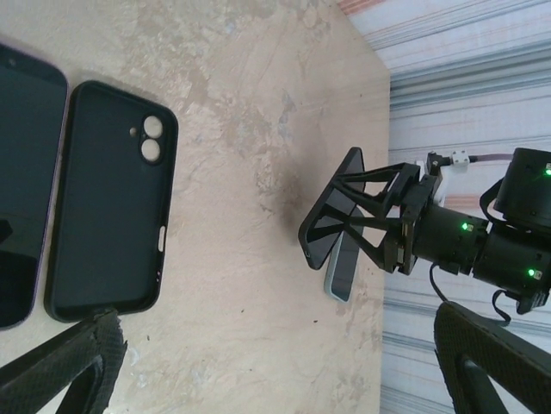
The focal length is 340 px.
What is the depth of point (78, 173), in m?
0.205
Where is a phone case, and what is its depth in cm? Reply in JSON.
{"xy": [114, 198], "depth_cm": 22.5}
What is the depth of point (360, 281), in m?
0.579
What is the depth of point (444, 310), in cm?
8.9
